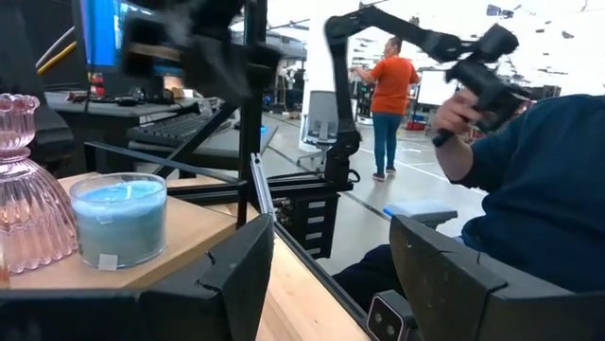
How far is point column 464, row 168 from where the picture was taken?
Approximately 630 mm
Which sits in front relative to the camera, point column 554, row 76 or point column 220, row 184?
Point column 220, row 184
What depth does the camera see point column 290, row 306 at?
Approximately 364 mm
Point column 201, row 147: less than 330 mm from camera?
Nope
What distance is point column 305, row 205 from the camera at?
Approximately 730 mm
